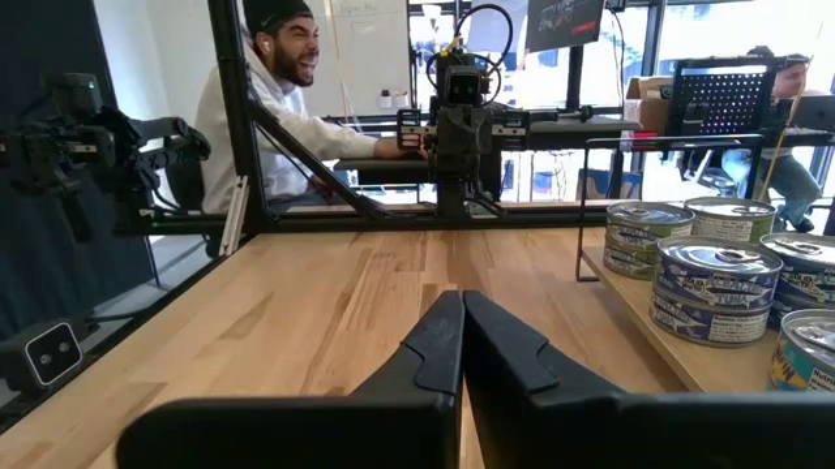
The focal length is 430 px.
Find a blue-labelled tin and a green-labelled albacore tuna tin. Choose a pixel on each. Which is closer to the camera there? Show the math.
Blue-labelled tin: pixel (718, 272), depth: about 31.3 cm
Green-labelled albacore tuna tin: pixel (732, 219), depth: about 44.0 cm
Comparison: 31.3 < 44.0
Answer: blue-labelled tin
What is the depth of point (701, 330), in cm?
32.9
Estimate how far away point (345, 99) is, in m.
3.404
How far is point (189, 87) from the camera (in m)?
3.189
